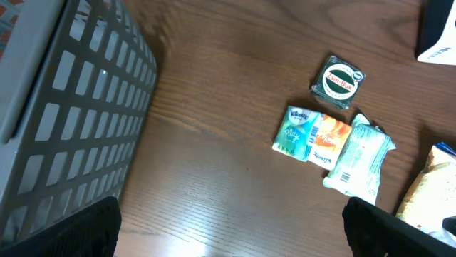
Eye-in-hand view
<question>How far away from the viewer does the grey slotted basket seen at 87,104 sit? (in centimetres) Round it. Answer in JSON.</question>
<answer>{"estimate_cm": 20}</answer>
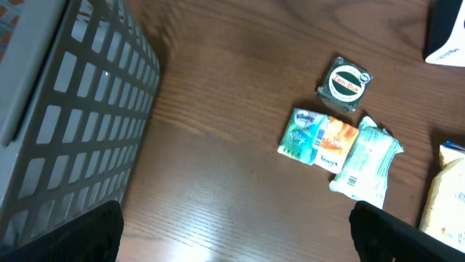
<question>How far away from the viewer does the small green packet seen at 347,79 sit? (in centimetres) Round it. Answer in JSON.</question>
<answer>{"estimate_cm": 36}</answer>
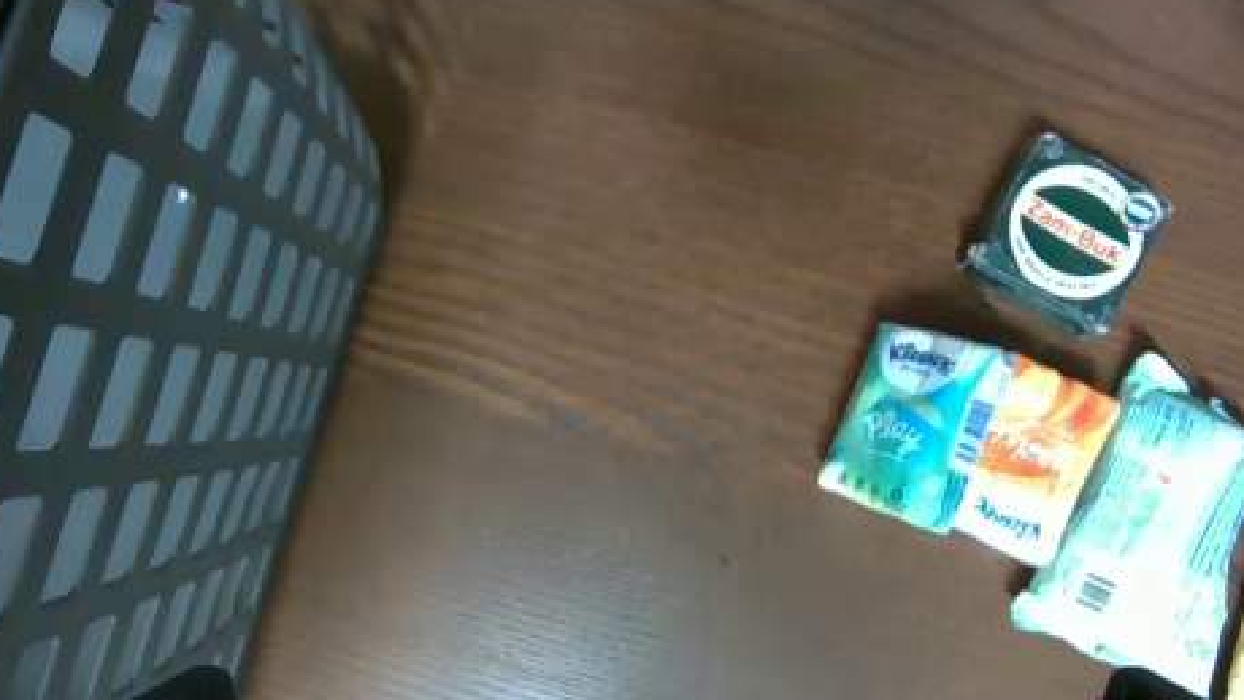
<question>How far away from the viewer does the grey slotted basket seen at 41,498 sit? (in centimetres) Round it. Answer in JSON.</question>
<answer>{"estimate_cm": 19}</answer>
